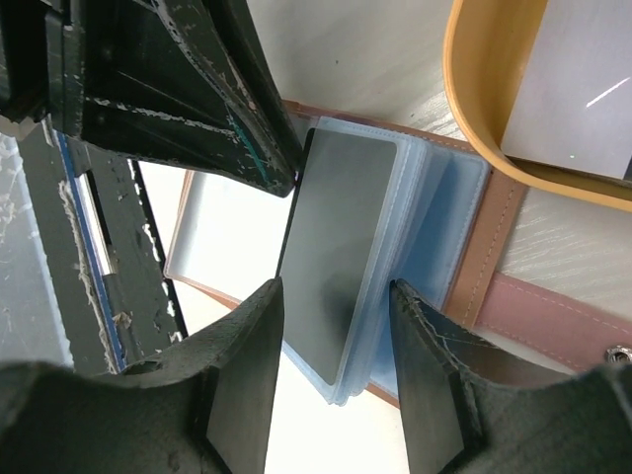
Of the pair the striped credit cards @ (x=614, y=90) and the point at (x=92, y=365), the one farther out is the point at (x=92, y=365).
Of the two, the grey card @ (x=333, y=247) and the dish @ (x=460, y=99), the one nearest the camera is the dish.
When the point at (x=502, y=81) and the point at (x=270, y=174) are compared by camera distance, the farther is the point at (x=270, y=174).
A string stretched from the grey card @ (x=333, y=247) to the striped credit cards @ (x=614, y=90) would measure 3.8in.
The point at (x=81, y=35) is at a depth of 4.8in.
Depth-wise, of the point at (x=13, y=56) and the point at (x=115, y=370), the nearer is the point at (x=13, y=56).
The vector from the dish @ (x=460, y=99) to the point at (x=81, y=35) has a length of 4.2in.
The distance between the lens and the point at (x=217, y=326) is 3.9in.
